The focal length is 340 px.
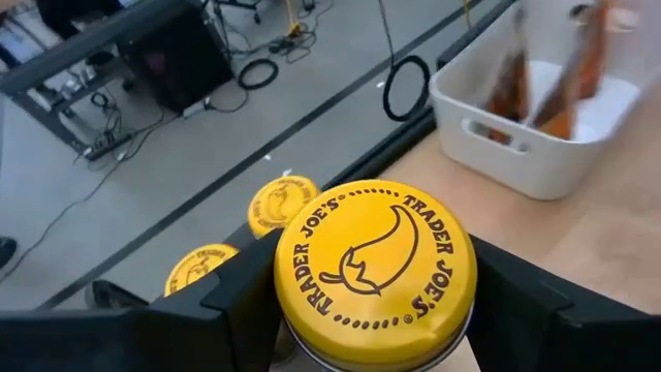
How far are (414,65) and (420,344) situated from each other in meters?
1.80

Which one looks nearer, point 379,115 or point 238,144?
point 379,115

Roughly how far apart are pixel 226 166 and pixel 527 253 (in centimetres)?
161.6

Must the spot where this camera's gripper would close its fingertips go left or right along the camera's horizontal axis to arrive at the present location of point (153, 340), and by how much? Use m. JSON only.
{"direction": "left", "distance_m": 0.031}

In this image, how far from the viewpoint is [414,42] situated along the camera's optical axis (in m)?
1.92

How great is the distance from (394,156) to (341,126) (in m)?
1.34

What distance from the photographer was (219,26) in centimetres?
257.5

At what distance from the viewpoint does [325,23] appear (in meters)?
2.35

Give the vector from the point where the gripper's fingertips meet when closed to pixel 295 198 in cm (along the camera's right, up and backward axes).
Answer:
(-3.3, 1.3, -9.8)

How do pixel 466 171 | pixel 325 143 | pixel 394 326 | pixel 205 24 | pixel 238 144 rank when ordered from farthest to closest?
pixel 205 24 > pixel 238 144 > pixel 325 143 > pixel 466 171 > pixel 394 326

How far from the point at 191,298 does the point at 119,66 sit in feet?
8.48

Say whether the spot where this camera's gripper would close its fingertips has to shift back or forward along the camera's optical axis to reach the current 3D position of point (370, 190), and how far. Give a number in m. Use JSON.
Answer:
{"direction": "back", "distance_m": 0.021}

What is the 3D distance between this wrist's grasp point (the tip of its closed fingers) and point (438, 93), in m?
0.21

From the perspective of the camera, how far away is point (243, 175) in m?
1.65

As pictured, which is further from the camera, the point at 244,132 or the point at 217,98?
the point at 217,98

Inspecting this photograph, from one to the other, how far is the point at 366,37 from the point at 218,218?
4.668ft

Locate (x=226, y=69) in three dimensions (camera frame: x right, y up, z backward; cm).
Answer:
(-68.8, 77.3, -215.2)

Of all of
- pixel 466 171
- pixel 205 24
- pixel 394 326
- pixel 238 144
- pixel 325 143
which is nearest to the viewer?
pixel 394 326

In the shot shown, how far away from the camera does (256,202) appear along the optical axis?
0.702 ft

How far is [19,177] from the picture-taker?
85.84 inches

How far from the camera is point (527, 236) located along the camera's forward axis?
271mm

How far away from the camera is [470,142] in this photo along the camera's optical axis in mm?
288

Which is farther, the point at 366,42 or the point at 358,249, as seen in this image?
the point at 366,42

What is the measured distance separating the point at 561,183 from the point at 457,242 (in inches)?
9.40

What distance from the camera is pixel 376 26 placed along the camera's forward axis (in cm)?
214.2

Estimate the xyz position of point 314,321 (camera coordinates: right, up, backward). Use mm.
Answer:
(-4, -28, -70)

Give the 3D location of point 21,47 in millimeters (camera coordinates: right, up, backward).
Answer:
(-1944, 888, -2069)
